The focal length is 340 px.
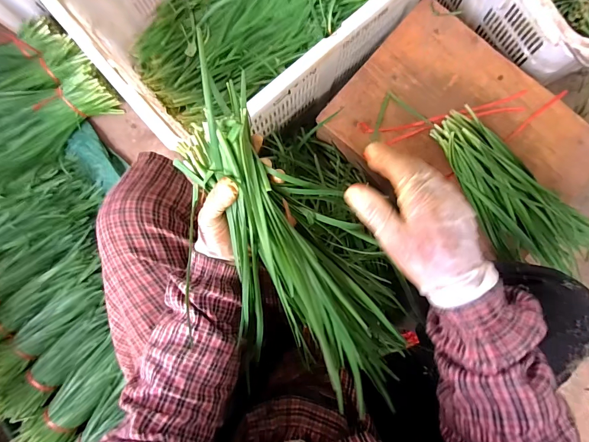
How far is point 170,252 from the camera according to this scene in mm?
413

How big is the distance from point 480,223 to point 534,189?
0.340 ft

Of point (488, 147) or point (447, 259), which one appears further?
point (488, 147)

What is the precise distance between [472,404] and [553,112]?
1.877 ft

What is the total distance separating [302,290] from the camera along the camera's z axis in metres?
0.362

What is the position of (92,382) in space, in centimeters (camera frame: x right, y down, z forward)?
(-45.7, 36.5, 76.6)

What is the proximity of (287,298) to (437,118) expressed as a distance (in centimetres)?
44.9

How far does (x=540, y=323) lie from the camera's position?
28.8cm

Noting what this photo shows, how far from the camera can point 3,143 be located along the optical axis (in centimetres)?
83.7

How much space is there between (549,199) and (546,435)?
42.1cm

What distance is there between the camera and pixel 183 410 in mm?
345

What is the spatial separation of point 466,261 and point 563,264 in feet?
1.406

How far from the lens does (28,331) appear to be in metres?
0.776

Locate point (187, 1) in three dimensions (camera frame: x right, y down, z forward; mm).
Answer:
(-244, -500, 772)

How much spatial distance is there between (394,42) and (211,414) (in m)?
0.663

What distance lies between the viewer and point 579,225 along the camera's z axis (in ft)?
1.889

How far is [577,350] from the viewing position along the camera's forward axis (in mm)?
389

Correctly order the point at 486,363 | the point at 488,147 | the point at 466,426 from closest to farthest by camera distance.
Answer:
the point at 486,363, the point at 466,426, the point at 488,147

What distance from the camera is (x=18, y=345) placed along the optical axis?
2.530 feet

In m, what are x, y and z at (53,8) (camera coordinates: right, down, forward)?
(-0.417, -0.367, 0.587)

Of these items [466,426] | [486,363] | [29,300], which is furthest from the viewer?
[29,300]

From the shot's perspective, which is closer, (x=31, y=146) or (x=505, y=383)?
(x=505, y=383)

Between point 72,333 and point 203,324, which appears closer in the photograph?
point 203,324
